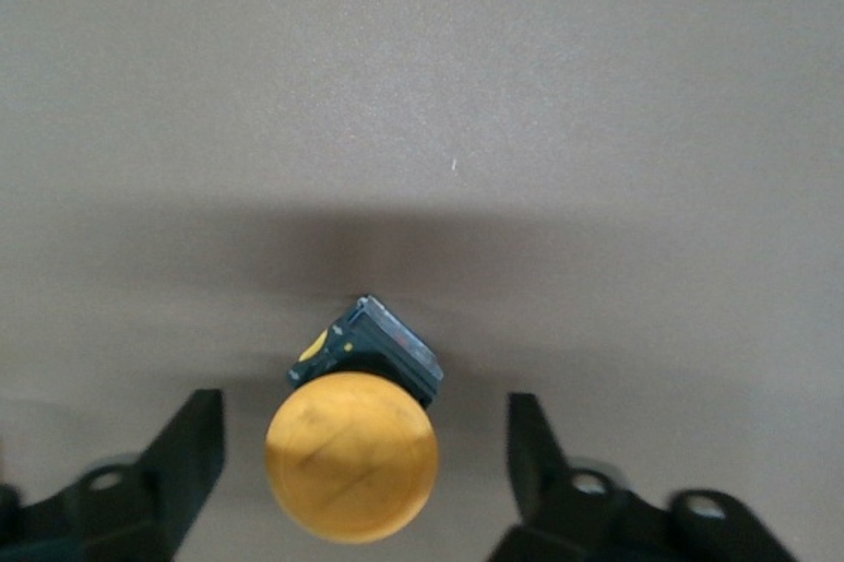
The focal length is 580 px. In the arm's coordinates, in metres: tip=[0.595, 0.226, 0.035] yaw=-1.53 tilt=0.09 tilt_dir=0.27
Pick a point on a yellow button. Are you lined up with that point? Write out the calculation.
Yellow button: at (352, 457)
Going straight down, the gripper lands at: (371, 415)
Gap right in the image: about -0.002 m
Gap up in the image: about 0.006 m (as if seen from straight overhead; perspective puts the point's pixel below the landing spot)
Image right, in the arm's axes = (cos(yaw), sin(yaw)) = (cos(-1.53), sin(-1.53)) = (0.041, -0.999)
Image up, in the arm's axes = (-sin(yaw), cos(yaw)) = (0.999, 0.041)
Move = gap right * image right + gap up * image up = -0.002 * (0.041, -0.999) + 0.006 * (0.999, 0.041) = (0.006, 0.002) m
New position = tip + move = (0.595, 0.226) + (0.006, 0.002) = (0.601, 0.228) m
Distance to move = sqrt(0.006^2 + 0.002^2) = 0.006 m
Lined up (within 0.02 m)? 0.006 < 0.02, so yes
